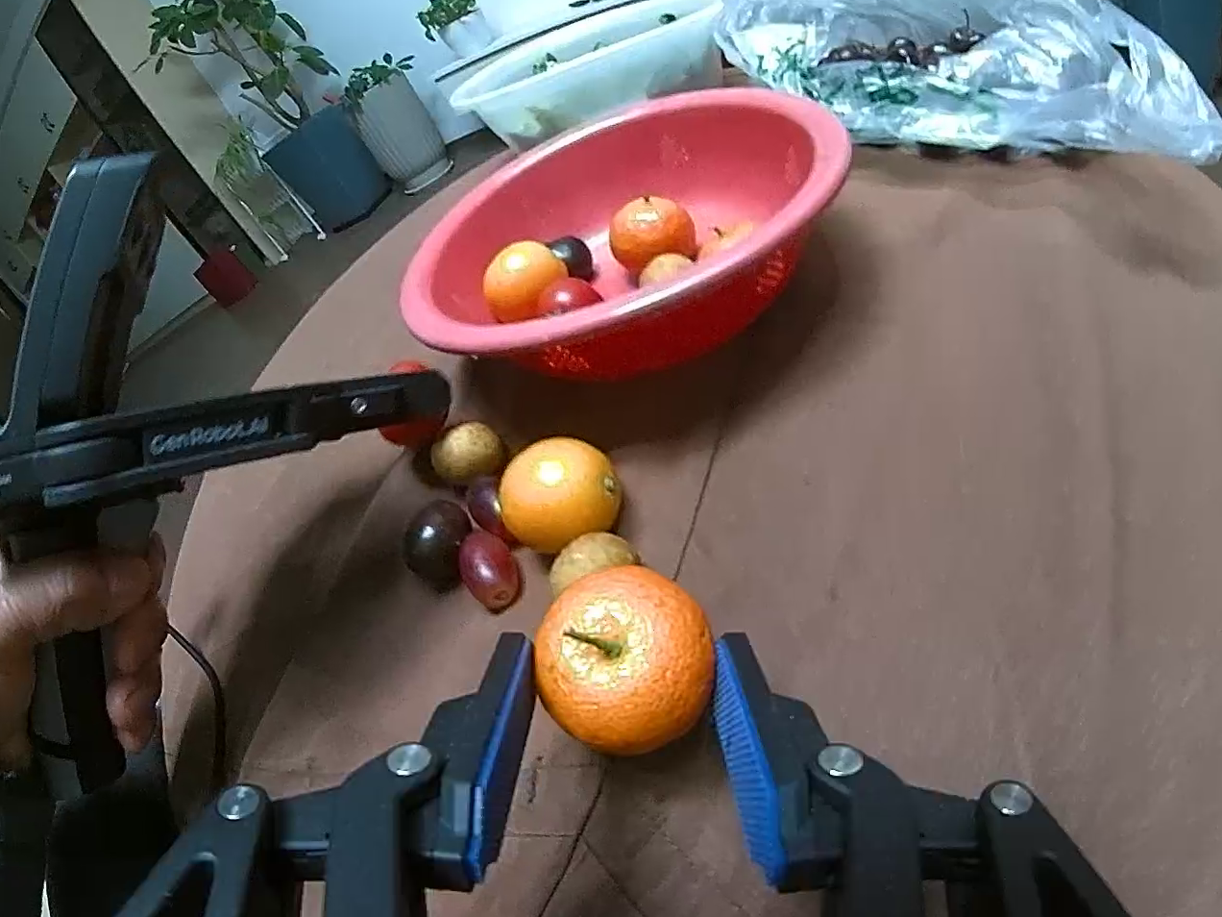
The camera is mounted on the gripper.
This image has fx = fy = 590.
Query: Towing the orange at 621,647 and the tangerine at 647,226 away from the lens together, is the tangerine at 647,226 the trailing one?
Result: no
Query: Viewed upside down, would the tangerine at 647,226 look higher in the photo than the orange at 621,647?
Result: no
Query: Would the tangerine at 647,226 need a longer hook than the orange at 621,647 to pull it in to the camera?
Result: yes
